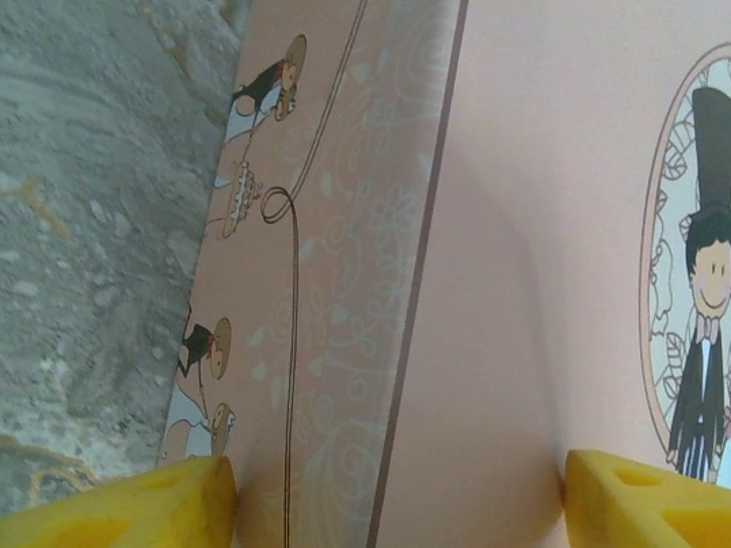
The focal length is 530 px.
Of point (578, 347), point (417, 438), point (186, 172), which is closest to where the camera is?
point (417, 438)

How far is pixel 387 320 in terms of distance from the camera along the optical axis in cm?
7.3

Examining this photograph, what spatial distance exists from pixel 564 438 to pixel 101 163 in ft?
0.379

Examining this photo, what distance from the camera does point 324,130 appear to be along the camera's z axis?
0.314ft

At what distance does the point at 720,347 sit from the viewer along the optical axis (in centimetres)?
12.7

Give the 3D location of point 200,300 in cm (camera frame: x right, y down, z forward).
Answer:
(-3.9, 0.6, 12.6)

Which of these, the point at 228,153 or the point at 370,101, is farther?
the point at 228,153

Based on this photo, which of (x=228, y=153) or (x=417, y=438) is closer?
(x=417, y=438)

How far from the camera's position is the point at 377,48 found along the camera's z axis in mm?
88

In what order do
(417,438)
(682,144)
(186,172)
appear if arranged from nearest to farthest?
(417,438) < (682,144) < (186,172)

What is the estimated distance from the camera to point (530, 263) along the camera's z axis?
8.7 centimetres

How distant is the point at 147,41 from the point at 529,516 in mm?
133

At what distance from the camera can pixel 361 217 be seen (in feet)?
0.267

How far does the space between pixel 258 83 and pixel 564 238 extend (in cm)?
7.8

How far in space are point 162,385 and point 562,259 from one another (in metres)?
0.099

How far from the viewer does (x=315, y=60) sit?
104mm

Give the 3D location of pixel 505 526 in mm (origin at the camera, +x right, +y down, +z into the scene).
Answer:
(22, 40, 82)

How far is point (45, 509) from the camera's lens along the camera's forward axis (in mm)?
72

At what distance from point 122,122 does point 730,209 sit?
0.150 m

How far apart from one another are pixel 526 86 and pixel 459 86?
1.6 cm

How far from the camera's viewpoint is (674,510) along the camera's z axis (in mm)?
67

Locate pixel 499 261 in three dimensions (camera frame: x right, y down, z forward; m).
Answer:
(0.021, -0.002, 0.083)
